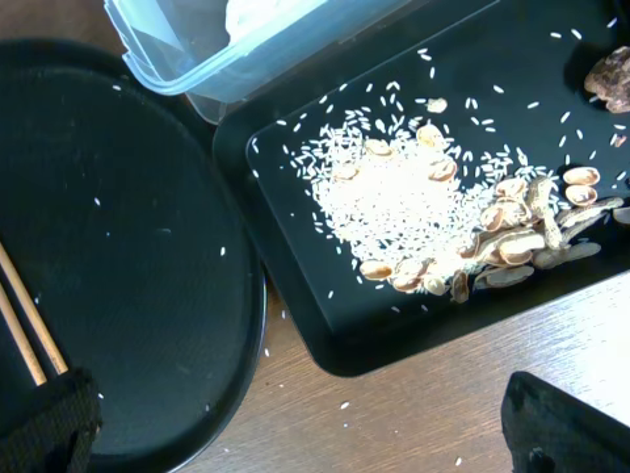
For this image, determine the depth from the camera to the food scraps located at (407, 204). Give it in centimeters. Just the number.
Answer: 29.4
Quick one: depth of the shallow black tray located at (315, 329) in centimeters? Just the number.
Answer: 30.2
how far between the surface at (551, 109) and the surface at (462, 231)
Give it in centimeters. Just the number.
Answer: 9.4
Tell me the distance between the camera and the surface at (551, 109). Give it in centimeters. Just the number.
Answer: 27.5
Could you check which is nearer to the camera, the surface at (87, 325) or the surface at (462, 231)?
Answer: surface at (462, 231)
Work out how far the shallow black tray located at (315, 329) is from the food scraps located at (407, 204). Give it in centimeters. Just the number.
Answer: 10.8
